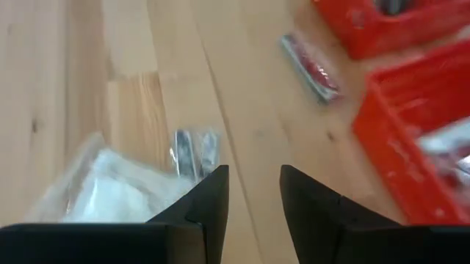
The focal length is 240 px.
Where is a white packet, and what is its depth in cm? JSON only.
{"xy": [110, 192], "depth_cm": 16.0}
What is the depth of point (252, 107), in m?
0.195
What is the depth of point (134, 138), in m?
0.183
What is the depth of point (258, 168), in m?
0.176
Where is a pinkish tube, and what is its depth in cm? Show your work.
Position in the image: (310, 67)
Endpoints: (300, 75), (316, 63)
Size in the image = sqrt((316 - 300)**2 + (75 - 63)**2) = 20 px
Actual size ~ 1.7 cm
Depth = focal length * actual size / size in the image = 240 * 1.7 / 20 = 20.4 cm
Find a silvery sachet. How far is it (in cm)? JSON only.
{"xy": [195, 151], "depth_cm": 17.9}
